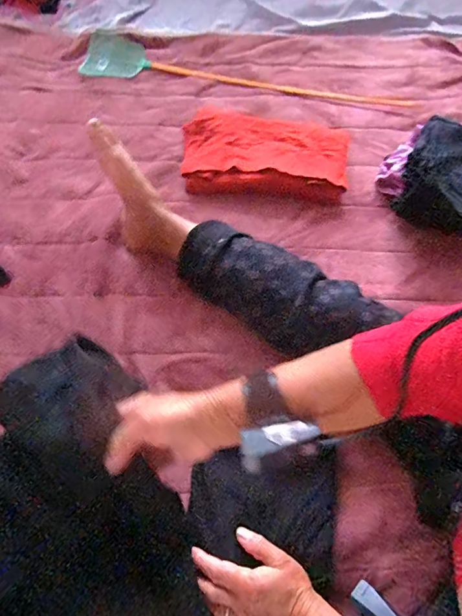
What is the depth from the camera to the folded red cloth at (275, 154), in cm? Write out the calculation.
Opposite edges: (183, 149), (347, 160)
True size across the view ≈ 32.2 cm
Apparent size = √((347 − 183)² + (160 − 149)²) = 164 px
Focal length ≈ 390 px
Distance from the camera = focal length × true size ÷ apparent size = 390 × 32.2 ÷ 164 = 76.6 cm
